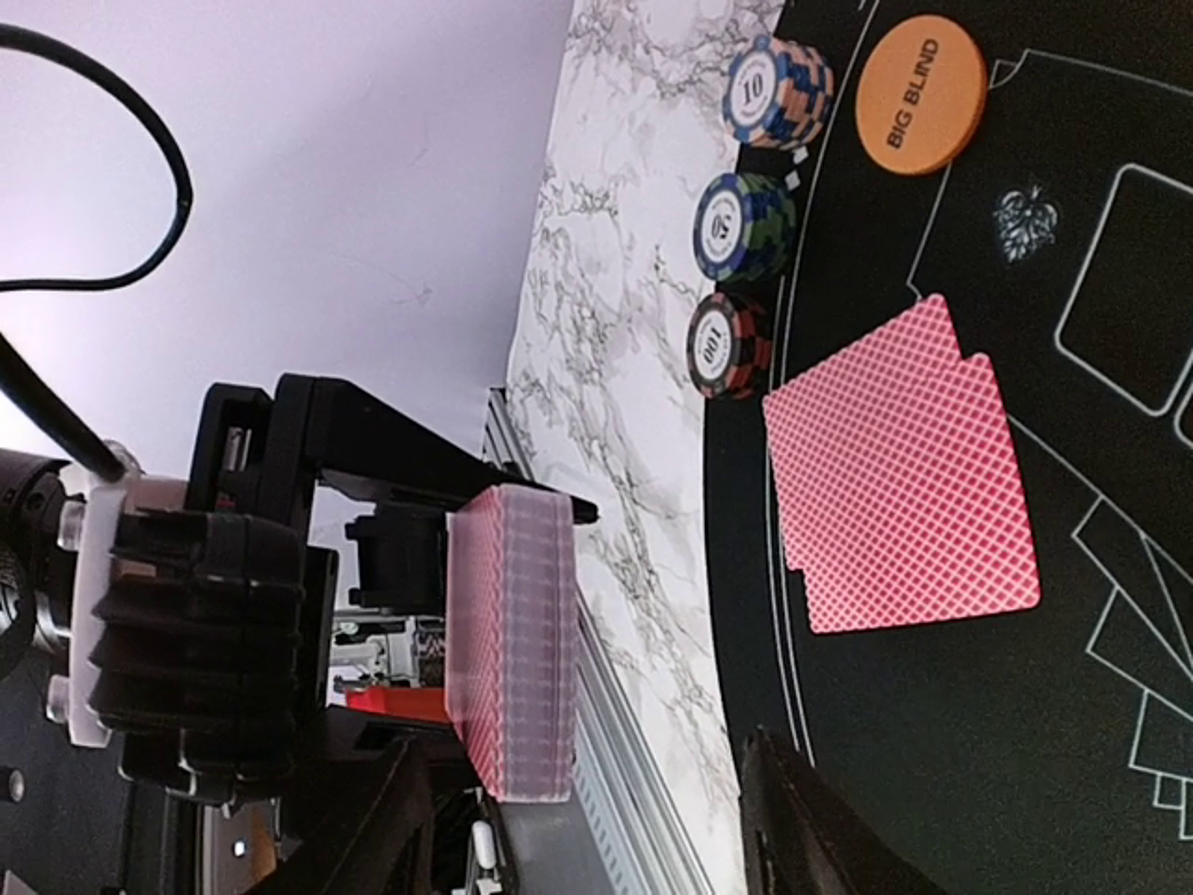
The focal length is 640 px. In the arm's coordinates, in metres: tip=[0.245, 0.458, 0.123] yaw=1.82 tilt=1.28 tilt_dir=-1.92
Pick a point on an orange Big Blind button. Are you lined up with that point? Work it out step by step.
Orange Big Blind button: at (921, 88)
Going straight down, the gripper lands at: (992, 665)
Offset right in the image ~ 0.004 m
Offset up in the image ~ 0.154 m
Image right, in the arm's axes = (cos(yaw), sin(yaw)) = (cos(1.82), sin(1.82)) = (-0.247, 0.969)
Image up, in the arm's axes = (-sin(yaw), cos(yaw)) = (-0.969, -0.247)
Move = offset right * image right + offset up * image up = 0.004 * (-0.247, 0.969) + 0.154 * (-0.969, -0.247) = (-0.150, -0.034) m
New position = tip + move = (0.245, 0.458) + (-0.150, -0.034) = (0.095, 0.424) m
Length of the move = sqrt((-0.150)**2 + (-0.034)**2) = 0.154 m
Lined up (within 0.02 m)? 0.154 >= 0.02, so no
